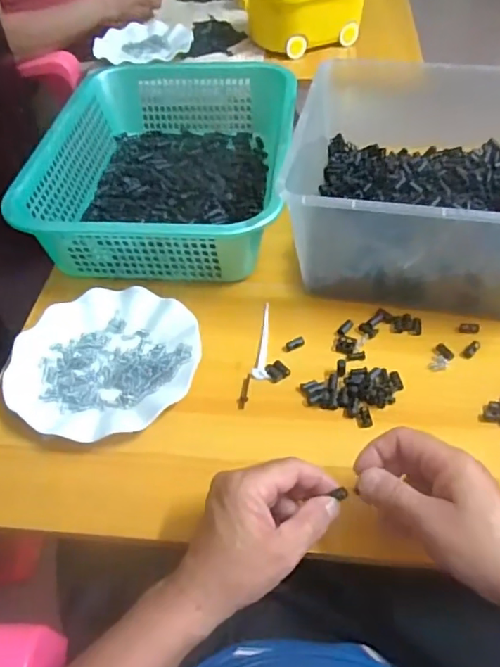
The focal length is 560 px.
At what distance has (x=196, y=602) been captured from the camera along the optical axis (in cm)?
35.5

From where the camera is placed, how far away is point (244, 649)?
0.412 meters

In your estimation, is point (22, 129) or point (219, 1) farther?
point (219, 1)

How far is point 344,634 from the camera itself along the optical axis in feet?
1.440

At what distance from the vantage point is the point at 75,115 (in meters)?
0.732

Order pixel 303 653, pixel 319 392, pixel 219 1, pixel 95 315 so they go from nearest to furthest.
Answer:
pixel 303 653 → pixel 319 392 → pixel 95 315 → pixel 219 1

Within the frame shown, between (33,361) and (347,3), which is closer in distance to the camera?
(33,361)

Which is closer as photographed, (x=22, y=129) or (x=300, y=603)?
(x=300, y=603)

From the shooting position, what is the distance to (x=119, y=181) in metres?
0.753

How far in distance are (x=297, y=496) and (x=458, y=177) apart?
1.475ft

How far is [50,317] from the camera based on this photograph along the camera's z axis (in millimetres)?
581

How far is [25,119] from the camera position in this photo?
1.049 metres

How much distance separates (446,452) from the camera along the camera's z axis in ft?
1.239

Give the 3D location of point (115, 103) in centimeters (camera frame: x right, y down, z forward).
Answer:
(-19.7, -33.6, 81.2)

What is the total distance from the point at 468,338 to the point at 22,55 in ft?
3.278

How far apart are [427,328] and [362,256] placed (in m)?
0.100

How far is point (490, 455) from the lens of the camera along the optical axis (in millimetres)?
479

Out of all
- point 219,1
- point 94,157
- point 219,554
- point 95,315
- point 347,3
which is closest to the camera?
point 219,554

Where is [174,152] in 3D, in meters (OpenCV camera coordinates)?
(-0.108, -0.260, 0.798)

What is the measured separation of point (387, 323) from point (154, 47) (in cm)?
78.9

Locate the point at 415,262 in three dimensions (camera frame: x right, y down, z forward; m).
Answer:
(0.165, -0.070, 0.556)

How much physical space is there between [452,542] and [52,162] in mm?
589

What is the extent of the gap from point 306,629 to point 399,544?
101 millimetres
